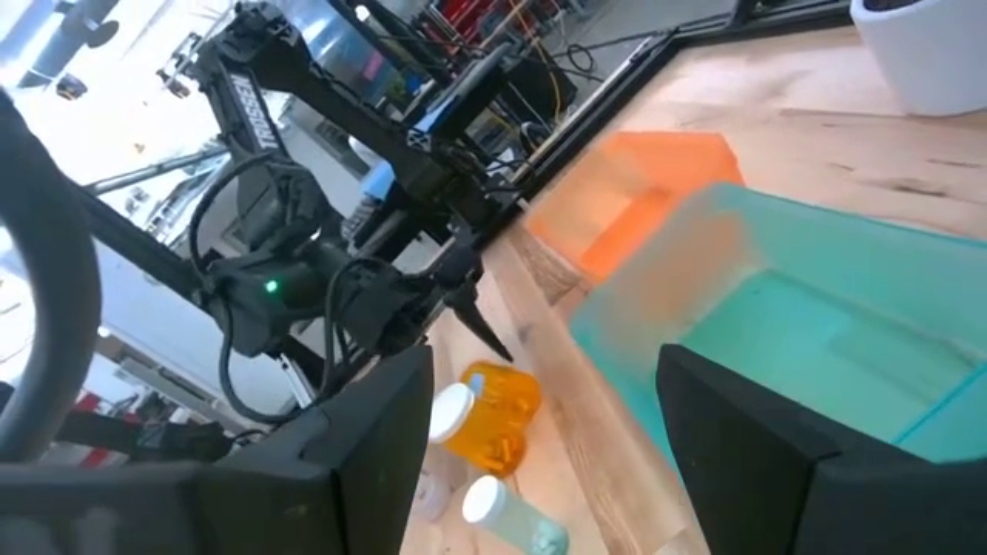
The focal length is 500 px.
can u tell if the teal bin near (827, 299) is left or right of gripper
Pretty sure it's right.
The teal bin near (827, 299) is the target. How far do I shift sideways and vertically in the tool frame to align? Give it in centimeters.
Go 16.9 cm right and 4.8 cm down.
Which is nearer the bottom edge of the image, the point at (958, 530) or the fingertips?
The point at (958, 530) is nearer the bottom of the image than the fingertips.
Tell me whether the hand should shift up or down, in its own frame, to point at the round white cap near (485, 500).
It's down in the gripper's frame.
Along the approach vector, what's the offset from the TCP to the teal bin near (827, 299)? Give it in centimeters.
The teal bin near (827, 299) is 15.2 cm ahead.
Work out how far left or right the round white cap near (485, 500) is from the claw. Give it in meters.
Something like 0.018 m left.
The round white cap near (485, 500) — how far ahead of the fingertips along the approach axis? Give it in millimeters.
Approx. 111 mm.
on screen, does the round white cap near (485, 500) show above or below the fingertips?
In the shot, the round white cap near (485, 500) is below the fingertips.
